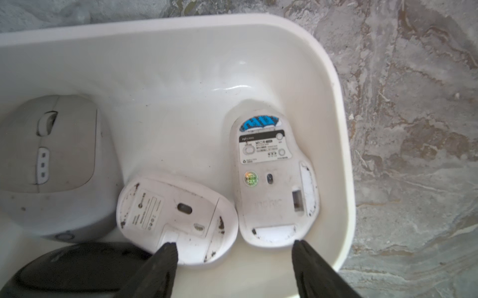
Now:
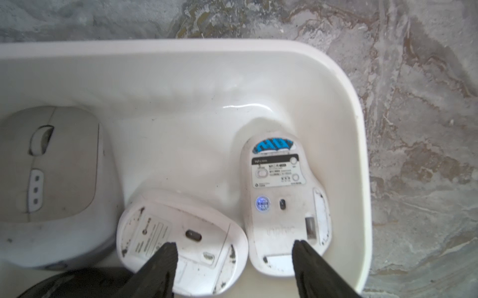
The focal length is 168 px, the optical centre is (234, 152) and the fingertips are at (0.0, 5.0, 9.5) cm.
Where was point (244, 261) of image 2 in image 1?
[234, 233]
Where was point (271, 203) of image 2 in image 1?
[258, 177]
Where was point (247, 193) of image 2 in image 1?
[235, 169]
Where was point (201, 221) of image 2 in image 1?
[191, 194]
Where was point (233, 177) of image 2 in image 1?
[223, 156]
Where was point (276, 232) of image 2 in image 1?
[263, 205]
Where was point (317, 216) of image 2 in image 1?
[304, 188]
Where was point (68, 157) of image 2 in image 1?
[70, 137]
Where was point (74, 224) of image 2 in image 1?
[77, 196]
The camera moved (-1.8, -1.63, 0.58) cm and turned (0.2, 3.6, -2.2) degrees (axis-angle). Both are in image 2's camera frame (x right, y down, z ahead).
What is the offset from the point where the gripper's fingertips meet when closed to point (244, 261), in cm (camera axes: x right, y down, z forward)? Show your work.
Match in image 1: (234, 233)
Lens distortion: small
Without the rotation = (234, 233) rotated by (-0.2, -3.6, 2.2) degrees = (220, 234)
Shift in y = 234 - 261 = -27 px
Pixels from centre = 234 - 152 = 82 px
Depth = (focal length × move down - pixels from centre × move ahead) / shift = (168 × (-1.63) - 82 × 0.58) / (-27) = (-273.84 - 47.56) / (-27) = -321.4 / (-27) = 11.9 cm
Right of the camera ≈ 0.7 cm
Down from the camera ≈ 7.3 cm
Offset = (right, down, depth) - fingertips = (0.7, 7.3, 11.9) - (0.0, 5.0, 9.5) = (0.7, 2.3, 2.4) cm
Would the fingertips close on that exact spot? no
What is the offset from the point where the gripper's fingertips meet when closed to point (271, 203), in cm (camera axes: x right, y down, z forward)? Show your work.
Match in image 1: (258, 177)
Lens distortion: small
Without the rotation = (258, 177) rotated by (-0.2, -3.6, 2.2) degrees = (246, 178)
Shift in x = 246 - 271 = -25 px
Pixels from centre = 246 - 234 = 12 px
Depth = (focal length × move right - pixels from centre × move ahead) / shift = (168 × (-1.8) - 12 × 0.58) / (-25) = (-302.4 - 6.96) / (-25) = -309.36 / (-25) = 12.4 cm
Right of the camera ≈ 2.7 cm
Down from the camera ≈ 3.5 cm
Offset = (right, down, depth) - fingertips = (2.7, 3.5, 12.4) - (0.0, 5.0, 9.5) = (2.7, -1.5, 2.9) cm
Would the fingertips close on that exact spot? no
